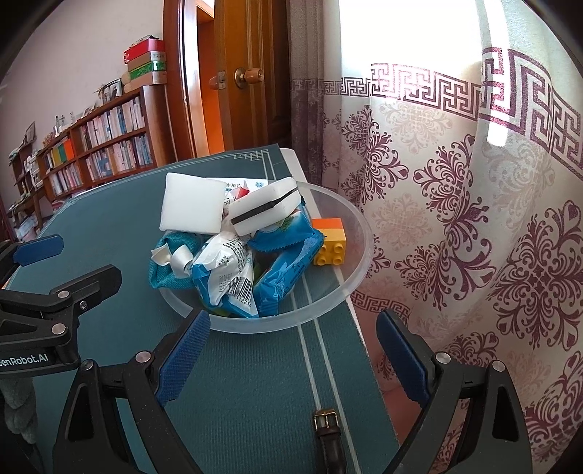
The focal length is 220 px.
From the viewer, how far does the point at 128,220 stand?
327mm

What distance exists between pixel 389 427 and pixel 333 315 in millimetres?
107

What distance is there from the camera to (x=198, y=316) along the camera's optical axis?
98 mm

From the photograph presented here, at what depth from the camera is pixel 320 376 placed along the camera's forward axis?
5.68 inches

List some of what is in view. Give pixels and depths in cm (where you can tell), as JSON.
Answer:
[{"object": "brown watch strap", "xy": [329, 438], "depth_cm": 10.1}, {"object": "clear bowl", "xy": [359, 263]}, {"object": "yellow toy brick", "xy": [331, 244], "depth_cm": 21.0}, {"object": "bench", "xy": [233, 382], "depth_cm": 14.1}]

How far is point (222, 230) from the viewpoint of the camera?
0.18m

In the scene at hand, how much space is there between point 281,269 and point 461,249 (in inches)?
5.22

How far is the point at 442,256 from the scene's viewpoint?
146 millimetres

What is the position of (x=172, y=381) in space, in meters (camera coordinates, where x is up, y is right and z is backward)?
(-0.051, -0.045, -0.064)

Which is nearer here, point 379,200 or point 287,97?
point 379,200

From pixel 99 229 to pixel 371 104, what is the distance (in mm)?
509

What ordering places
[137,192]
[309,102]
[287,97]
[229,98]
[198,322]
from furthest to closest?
1. [287,97]
2. [309,102]
3. [229,98]
4. [137,192]
5. [198,322]

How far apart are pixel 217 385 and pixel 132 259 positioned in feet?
0.70

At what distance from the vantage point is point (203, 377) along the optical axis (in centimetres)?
14.3

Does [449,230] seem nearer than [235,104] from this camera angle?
Yes

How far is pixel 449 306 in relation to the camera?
0.14m

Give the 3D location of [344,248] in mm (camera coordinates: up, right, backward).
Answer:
(-1, 50, -212)

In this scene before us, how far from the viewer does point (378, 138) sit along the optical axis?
0.26 m
